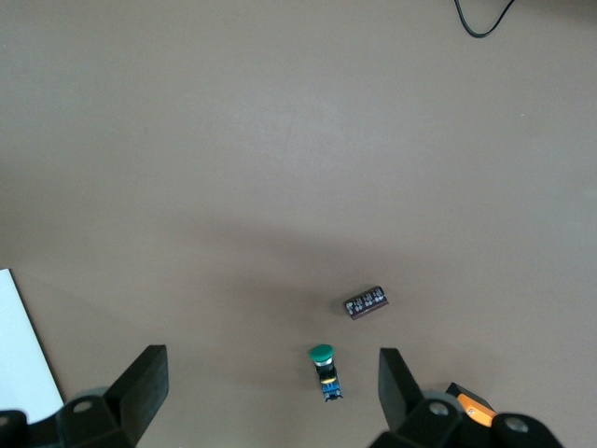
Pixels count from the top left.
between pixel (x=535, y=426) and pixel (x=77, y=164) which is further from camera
Pixel (x=77, y=164)
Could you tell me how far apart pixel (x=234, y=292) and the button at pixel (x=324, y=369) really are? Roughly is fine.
18 centimeters
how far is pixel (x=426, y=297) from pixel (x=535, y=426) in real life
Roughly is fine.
49 centimeters
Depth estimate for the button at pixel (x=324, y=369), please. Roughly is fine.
55 centimeters
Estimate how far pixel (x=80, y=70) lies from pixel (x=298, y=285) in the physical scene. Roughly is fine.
45 centimeters
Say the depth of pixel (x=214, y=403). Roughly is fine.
59 centimeters
